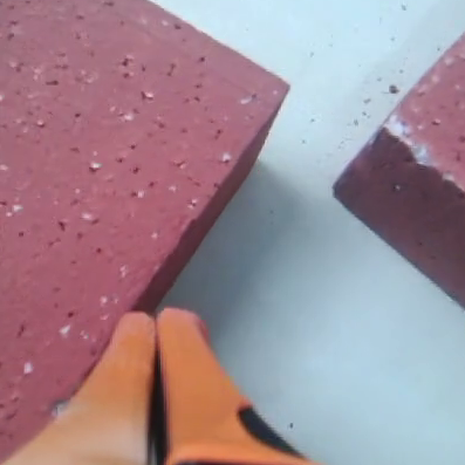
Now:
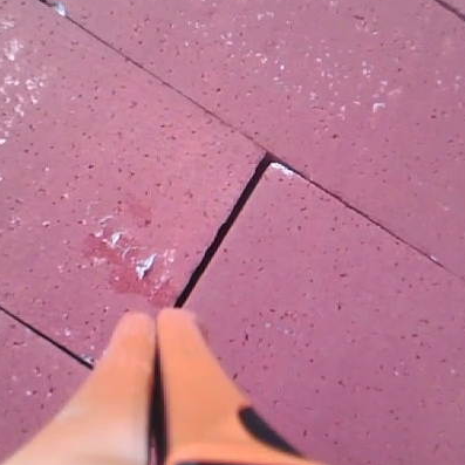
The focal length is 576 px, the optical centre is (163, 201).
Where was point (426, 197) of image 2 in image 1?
out of view
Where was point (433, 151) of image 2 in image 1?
out of view
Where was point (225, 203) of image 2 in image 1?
out of view
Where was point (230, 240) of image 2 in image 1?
out of view
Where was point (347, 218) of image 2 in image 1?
out of view
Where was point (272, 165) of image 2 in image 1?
out of view
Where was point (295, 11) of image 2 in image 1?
out of view
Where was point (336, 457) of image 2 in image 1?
out of view
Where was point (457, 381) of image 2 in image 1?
out of view
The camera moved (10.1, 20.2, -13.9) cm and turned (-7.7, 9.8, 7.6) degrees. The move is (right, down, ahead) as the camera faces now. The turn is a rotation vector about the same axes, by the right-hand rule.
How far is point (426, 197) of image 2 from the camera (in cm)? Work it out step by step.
In image 1: out of view, so can't triangulate
Estimated depth ≈ 26.9 cm
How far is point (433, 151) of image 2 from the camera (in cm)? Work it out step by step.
In image 1: out of view, so can't triangulate
Estimated depth ≈ 27.5 cm
